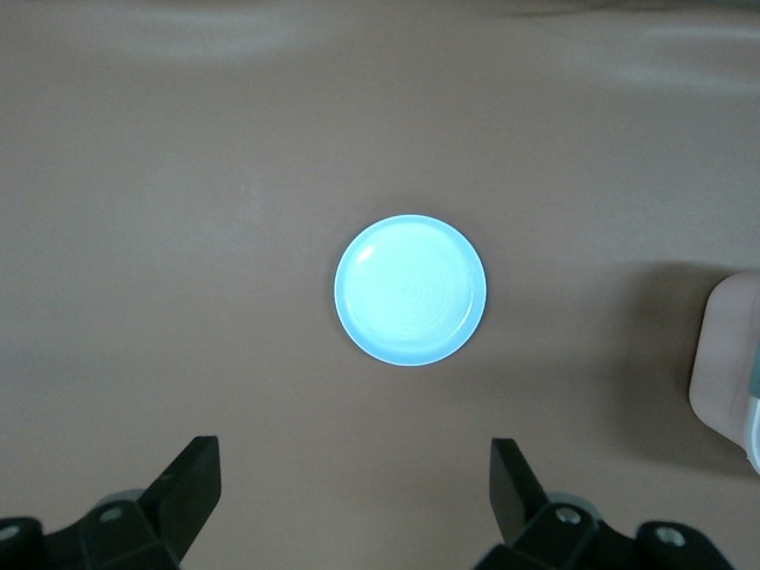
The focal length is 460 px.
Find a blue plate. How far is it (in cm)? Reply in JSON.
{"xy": [410, 278], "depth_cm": 57.7}
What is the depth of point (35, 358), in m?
0.600
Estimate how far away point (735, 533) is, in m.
0.583
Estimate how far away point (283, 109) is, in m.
0.576
